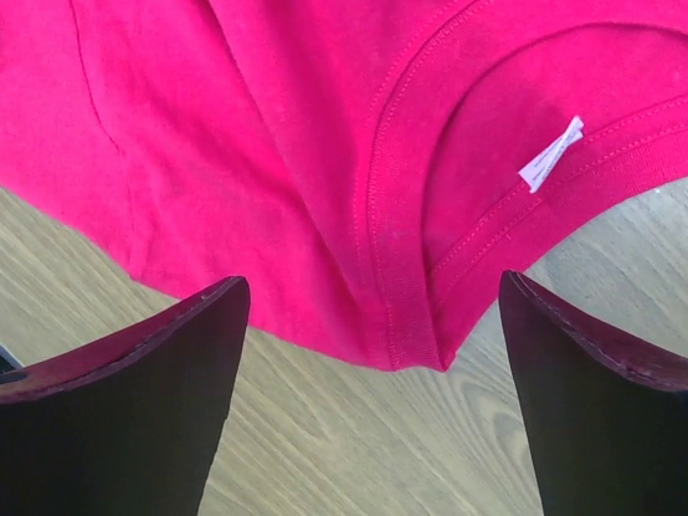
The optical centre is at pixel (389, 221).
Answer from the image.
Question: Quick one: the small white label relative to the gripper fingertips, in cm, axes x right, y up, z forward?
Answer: (5.7, 3.6, 2.5)

